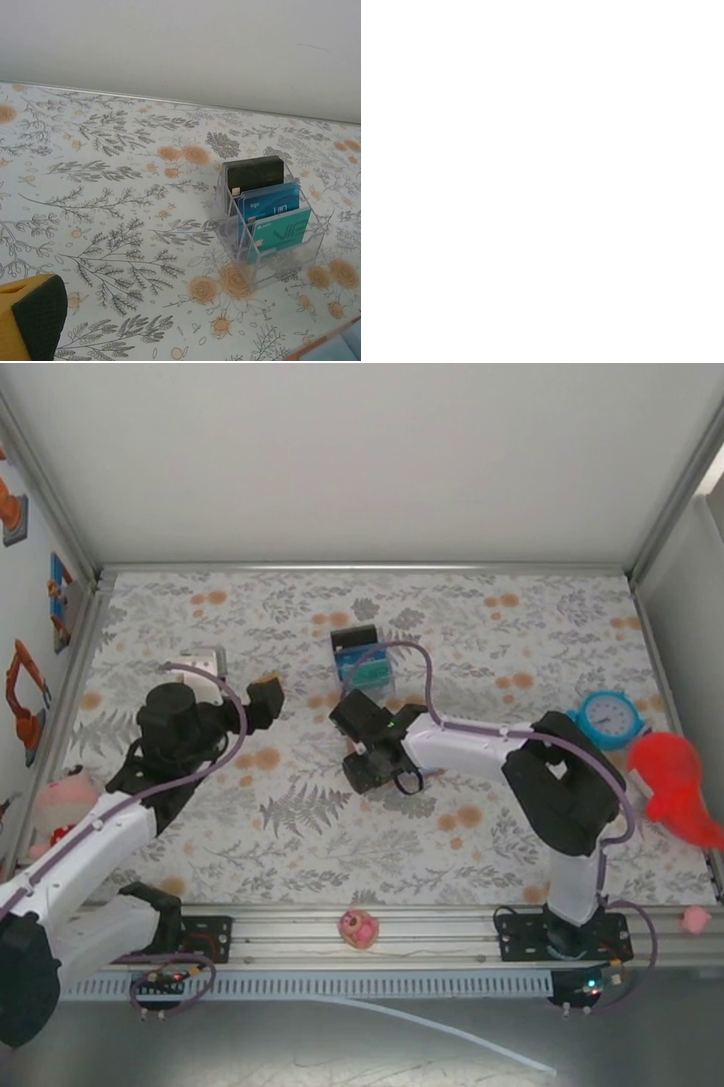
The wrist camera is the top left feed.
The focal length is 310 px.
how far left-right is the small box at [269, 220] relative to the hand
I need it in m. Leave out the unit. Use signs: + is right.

0.062

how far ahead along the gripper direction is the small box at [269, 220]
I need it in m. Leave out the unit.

0.205

